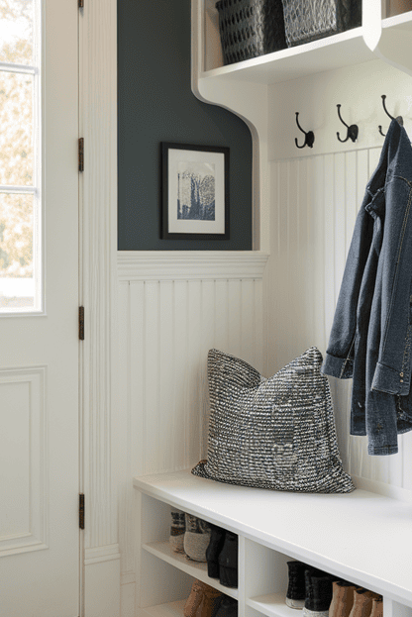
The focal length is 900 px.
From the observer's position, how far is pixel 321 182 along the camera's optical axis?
2.80m

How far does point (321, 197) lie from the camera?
2806 mm

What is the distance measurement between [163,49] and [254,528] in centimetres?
154

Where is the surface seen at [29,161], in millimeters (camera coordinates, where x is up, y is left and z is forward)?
(432, 518, 2659)

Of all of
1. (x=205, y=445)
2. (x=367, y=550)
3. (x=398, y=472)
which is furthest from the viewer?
(x=205, y=445)

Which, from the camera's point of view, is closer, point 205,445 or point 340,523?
point 340,523

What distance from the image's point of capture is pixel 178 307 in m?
2.93

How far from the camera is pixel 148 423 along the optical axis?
2.89 m

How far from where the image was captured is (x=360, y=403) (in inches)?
93.9

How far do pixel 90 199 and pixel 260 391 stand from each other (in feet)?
2.56

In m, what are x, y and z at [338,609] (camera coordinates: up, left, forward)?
(-0.70, -0.31, 2.08)

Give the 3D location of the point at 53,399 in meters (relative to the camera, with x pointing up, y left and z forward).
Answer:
(-0.27, 0.45, 2.73)

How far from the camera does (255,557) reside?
234 centimetres

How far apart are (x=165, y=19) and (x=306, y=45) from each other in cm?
65

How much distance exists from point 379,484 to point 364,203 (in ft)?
2.69

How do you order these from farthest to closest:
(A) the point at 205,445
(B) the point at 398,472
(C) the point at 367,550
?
(A) the point at 205,445 > (B) the point at 398,472 > (C) the point at 367,550

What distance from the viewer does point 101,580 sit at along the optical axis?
2819 millimetres

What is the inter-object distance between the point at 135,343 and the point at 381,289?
2.97ft

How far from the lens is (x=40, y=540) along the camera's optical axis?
108 inches

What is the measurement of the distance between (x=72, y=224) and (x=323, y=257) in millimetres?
781

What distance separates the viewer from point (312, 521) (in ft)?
7.59

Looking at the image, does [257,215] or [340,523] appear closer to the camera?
[340,523]
